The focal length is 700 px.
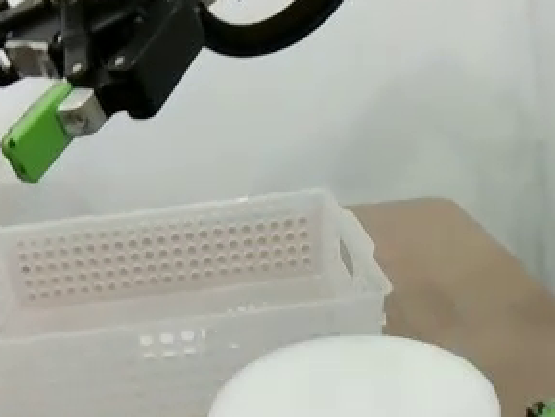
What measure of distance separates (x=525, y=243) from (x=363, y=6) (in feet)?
2.26

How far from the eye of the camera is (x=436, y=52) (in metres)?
1.47

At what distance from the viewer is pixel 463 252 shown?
2.025ft

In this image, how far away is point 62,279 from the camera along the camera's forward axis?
560 millimetres

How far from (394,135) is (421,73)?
0.485 feet

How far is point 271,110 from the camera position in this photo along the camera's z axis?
4.716 feet

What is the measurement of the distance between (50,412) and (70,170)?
1.07 metres

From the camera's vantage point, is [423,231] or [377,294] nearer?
[377,294]

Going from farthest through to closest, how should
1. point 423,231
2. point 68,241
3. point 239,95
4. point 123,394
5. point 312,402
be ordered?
point 239,95, point 423,231, point 68,241, point 123,394, point 312,402

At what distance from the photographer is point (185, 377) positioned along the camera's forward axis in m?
0.39

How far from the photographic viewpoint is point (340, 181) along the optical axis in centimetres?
150.7

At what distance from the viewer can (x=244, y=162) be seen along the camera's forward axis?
4.779 ft

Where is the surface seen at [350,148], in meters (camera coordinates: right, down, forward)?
(0.157, -0.129, 1.493)

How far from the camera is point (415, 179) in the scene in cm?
153.7

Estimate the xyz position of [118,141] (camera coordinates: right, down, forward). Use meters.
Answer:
(-0.327, -0.139, 1.400)

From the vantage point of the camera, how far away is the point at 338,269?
52.7cm

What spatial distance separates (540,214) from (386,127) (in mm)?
455

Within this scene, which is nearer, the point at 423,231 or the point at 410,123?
the point at 423,231

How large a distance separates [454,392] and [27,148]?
0.19m

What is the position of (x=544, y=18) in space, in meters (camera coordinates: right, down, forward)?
(0.594, -0.431, 1.443)

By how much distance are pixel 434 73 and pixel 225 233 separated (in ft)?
3.40

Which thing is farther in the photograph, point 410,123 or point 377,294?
point 410,123

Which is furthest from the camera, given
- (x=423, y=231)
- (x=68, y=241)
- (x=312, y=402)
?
(x=423, y=231)
